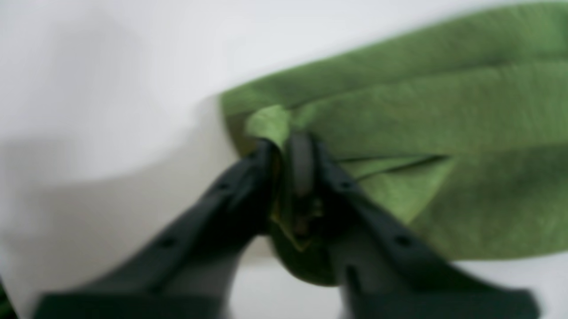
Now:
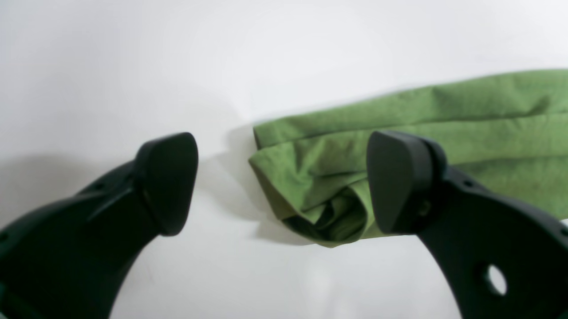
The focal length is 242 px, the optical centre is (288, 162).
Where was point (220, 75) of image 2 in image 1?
[218, 11]
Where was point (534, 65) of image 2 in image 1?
out of view
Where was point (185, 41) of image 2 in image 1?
out of view
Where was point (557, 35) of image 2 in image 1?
out of view
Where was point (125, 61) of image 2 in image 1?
[103, 17]
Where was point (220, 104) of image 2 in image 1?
[222, 58]
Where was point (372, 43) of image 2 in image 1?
out of view
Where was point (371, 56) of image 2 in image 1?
out of view
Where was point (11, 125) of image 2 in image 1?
[20, 114]
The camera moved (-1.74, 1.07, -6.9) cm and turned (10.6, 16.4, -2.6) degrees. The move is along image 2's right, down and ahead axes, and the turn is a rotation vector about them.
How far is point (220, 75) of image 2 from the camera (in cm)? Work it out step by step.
In image 1: (218, 11)
Lens distortion: small
Corrected for the turn = (218, 11) rotated by (-10.6, -16.4, 2.6) degrees = (152, 49)
Shift in x = 152 − 220 = -68 px
Pixels from centre = 152 − 288 = -136 px
Depth = (focal length × move right − pixels from centre × move ahead) ÷ shift = (242 × (-1.74) − (-136) × (-6.9)) ÷ (-68) = (-421.08 − 938.4) ÷ (-68) = -1359.48 ÷ (-68) = 20.0 cm
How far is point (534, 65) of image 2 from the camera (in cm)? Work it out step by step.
In image 1: out of view, so can't triangulate
Depth by eye ≈ 22.8 cm
